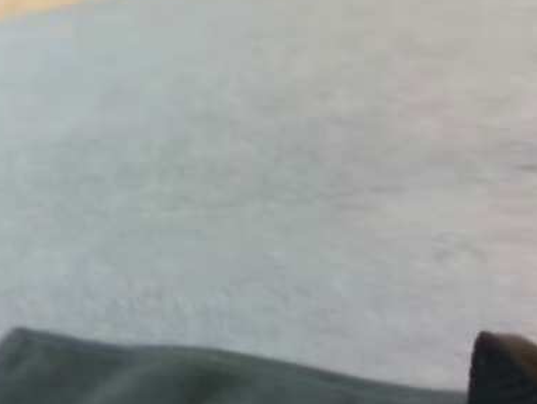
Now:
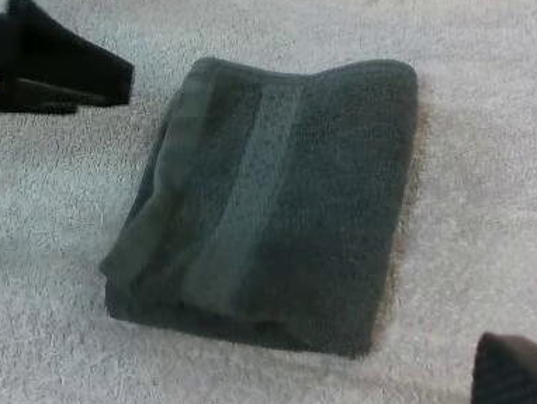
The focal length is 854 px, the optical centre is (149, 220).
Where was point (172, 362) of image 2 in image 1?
out of view
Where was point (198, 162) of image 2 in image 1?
out of view
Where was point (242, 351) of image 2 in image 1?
out of view
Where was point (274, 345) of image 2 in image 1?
out of view
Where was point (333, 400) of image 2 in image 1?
out of view
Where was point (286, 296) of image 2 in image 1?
out of view
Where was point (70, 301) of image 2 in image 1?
out of view
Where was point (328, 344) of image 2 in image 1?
out of view
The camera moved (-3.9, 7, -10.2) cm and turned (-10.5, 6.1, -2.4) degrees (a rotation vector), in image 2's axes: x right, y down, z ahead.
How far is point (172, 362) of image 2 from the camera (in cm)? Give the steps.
Same point in image 1: out of view, so can't triangulate
Depth by eye ≈ 43.8 cm
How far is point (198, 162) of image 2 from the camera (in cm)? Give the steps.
Same point in image 1: out of view, so can't triangulate
Depth by eye ≈ 47.5 cm
